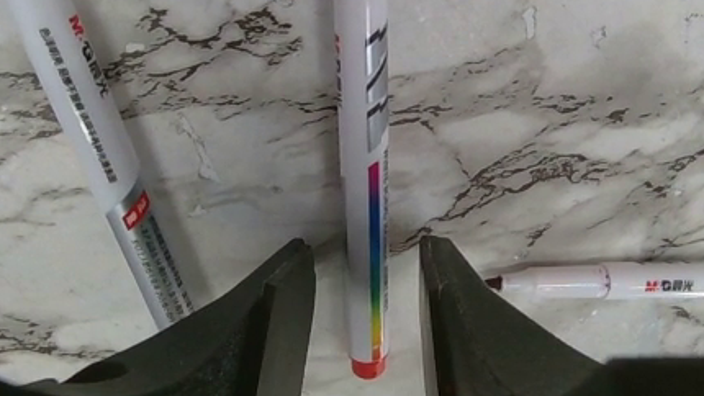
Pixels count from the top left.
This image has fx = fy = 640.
Q: Moving at the same steady speed straight from the camera, which could the gripper reach last, the blue-capped pen at (81,113) or the uncapped purple-ended pen at (685,279)? Return JSON.
A: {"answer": "the uncapped purple-ended pen"}
Q: If the gripper and the blue-capped pen at (81,113) were listed in the camera's left-to-right order, would the blue-capped pen at (81,113) come first? Return JSON.
A: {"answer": "yes"}
Q: If the items were listed from top to bottom as they appear in the image, would the blue-capped pen at (81,113) come after the uncapped purple-ended pen at (685,279)? Return JSON.
A: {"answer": "no"}
Q: If your gaze crosses the photo side to side and lands on the blue-capped pen at (81,113) later than the uncapped purple-ended pen at (685,279), which edge is it heading toward, left or right? Return JSON.
A: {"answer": "left"}
Q: If a tool sits on the right side of the uncapped purple-ended pen at (685,279) in the camera's view and pushes it sideways, will the uncapped purple-ended pen at (685,279) move away from the gripper? Return JSON.
A: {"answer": "no"}
